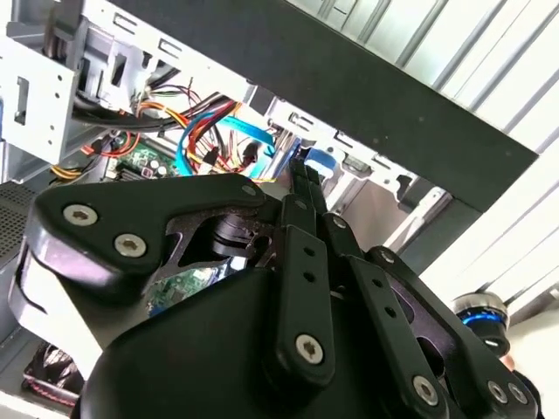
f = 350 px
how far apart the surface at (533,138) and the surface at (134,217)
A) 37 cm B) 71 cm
A
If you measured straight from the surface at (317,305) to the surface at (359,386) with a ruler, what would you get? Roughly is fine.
2 cm
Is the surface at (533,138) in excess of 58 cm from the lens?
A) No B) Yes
A
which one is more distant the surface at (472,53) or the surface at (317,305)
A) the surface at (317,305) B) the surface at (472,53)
B
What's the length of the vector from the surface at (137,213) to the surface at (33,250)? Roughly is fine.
2 cm
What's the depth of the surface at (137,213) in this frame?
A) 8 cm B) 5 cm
A
